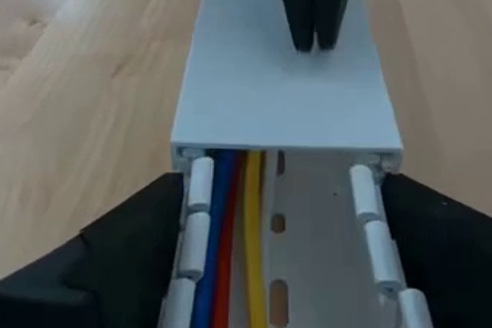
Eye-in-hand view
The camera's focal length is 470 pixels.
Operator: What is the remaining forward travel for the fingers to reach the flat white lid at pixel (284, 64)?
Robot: about 0.7 in
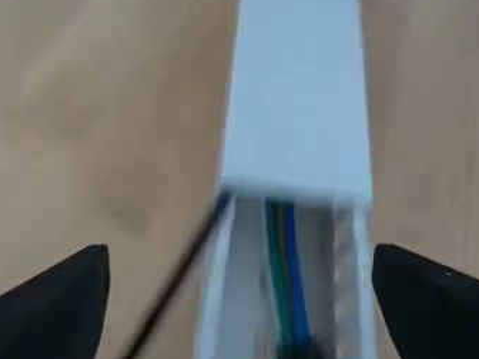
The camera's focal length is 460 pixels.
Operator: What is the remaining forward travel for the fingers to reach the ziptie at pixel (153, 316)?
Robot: about 1.9 in
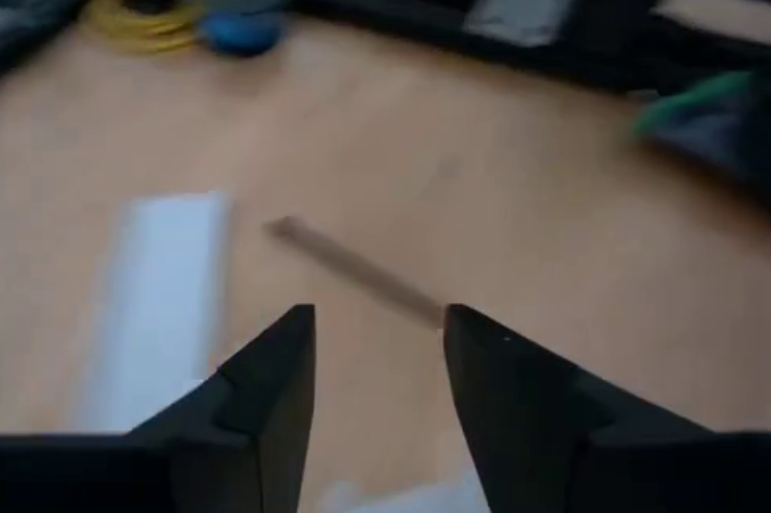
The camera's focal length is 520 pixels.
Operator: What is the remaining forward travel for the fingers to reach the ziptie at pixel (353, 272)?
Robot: about 5.3 in
